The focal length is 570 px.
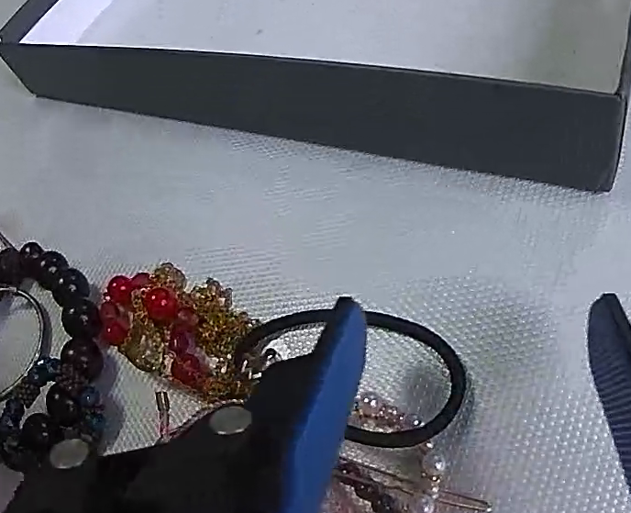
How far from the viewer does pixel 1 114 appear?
0.289 meters

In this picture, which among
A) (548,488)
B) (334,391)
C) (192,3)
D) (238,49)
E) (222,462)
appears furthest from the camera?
(192,3)

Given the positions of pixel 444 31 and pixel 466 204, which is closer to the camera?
pixel 466 204

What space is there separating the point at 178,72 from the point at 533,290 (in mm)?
137

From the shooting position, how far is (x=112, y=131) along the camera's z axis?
0.780ft

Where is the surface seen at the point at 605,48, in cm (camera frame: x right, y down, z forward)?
(10.0, -7.3, 16.9)

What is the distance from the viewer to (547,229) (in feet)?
0.489

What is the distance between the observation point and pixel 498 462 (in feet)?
0.411

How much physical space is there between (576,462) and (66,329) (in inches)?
6.21

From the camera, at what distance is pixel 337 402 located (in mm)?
98

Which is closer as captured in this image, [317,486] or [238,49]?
[317,486]

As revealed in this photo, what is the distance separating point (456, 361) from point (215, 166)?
114 millimetres

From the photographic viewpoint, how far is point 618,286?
0.134 metres

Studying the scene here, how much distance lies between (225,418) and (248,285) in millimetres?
90

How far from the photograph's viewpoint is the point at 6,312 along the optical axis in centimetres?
20.6

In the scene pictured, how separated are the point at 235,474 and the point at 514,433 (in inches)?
3.13

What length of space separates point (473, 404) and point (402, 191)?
7.0 cm

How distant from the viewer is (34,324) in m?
0.199

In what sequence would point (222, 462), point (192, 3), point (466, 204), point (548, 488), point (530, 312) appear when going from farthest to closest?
point (192, 3) → point (466, 204) → point (530, 312) → point (548, 488) → point (222, 462)

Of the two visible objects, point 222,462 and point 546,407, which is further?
point 546,407

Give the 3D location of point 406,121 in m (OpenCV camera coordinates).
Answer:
(0.026, -0.039, 0.157)

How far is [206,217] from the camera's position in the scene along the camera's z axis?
19.4 cm

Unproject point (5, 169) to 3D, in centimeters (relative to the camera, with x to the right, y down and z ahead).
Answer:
(-16.2, -3.6, 25.7)
